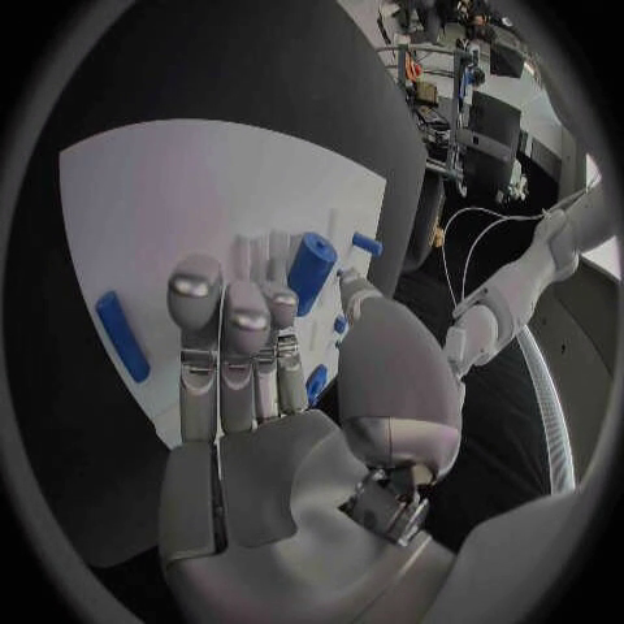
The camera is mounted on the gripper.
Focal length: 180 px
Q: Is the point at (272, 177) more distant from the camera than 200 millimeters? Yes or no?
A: no
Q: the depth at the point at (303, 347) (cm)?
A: About 24.9 centimeters from the camera.
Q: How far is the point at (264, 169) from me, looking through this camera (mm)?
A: Roughly 112 millimeters from the viewpoint.
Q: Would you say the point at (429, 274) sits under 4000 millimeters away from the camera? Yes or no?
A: yes
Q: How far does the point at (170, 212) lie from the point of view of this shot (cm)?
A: It's roughly 7.9 centimeters from the lens.
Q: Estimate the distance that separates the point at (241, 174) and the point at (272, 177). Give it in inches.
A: They're about 1.1 inches apart.
